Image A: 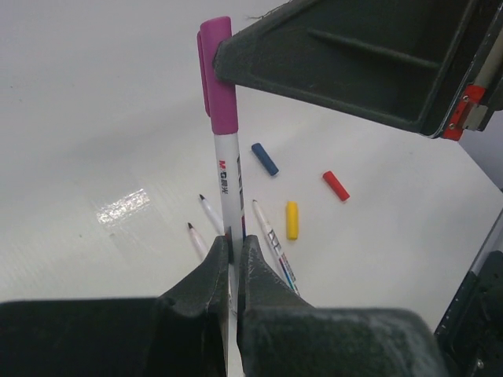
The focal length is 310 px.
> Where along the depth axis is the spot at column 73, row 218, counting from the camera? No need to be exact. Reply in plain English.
Approximately 10 inches.
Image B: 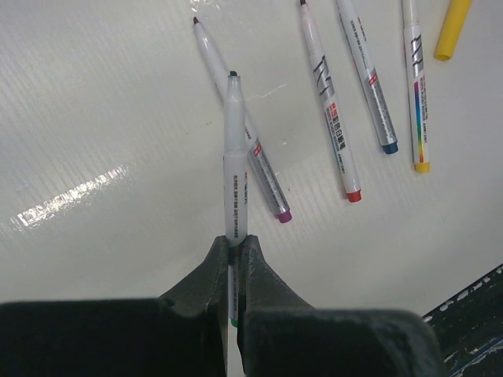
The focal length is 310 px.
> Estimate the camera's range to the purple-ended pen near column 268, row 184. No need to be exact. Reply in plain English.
Looks like 8 inches.
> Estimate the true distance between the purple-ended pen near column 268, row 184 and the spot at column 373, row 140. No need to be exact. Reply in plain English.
Roughly 3 inches.
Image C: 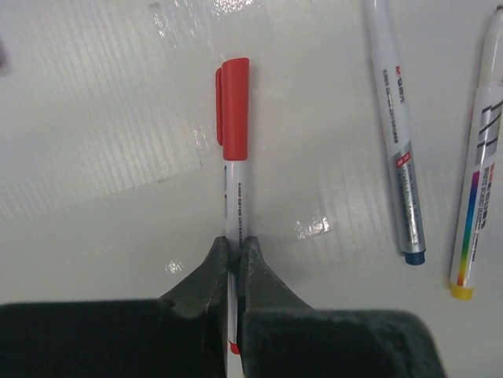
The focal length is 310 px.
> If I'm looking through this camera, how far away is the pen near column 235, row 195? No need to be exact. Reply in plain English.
Maybe 5 inches.
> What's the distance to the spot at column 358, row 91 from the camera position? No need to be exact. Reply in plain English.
The spot at column 358, row 91 sits about 5 inches away.
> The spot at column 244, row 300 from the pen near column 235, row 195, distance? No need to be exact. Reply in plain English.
They're about 3 inches apart.
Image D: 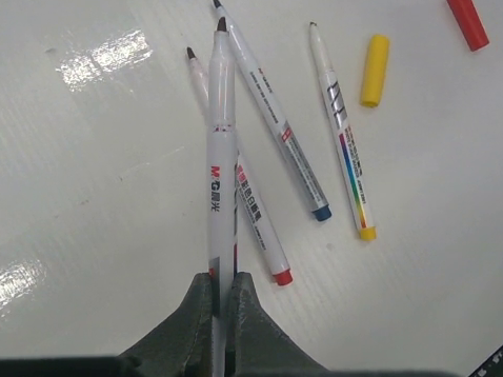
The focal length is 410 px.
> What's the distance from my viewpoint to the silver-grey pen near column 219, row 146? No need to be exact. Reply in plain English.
Its depth is about 5 inches.
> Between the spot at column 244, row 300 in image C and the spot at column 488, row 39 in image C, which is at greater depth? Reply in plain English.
The spot at column 488, row 39 in image C is deeper.
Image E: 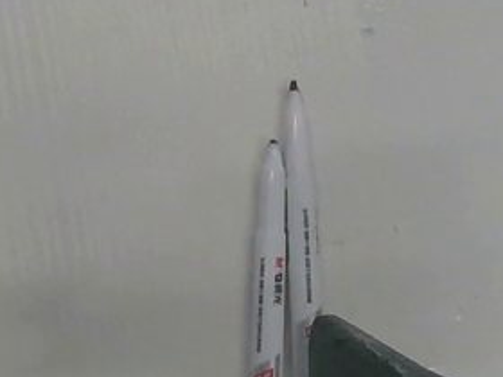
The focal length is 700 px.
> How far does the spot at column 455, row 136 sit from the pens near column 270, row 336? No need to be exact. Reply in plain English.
Roughly 4 inches.
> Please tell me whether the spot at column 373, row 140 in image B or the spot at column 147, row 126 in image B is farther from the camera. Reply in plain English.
That's the spot at column 373, row 140 in image B.
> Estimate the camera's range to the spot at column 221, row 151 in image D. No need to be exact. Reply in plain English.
The spot at column 221, row 151 in image D sits about 5 inches away.
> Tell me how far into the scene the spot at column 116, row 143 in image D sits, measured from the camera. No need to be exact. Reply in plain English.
I'd estimate 8 inches.
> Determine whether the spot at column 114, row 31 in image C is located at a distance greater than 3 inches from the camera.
Yes
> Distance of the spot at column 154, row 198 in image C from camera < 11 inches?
Yes
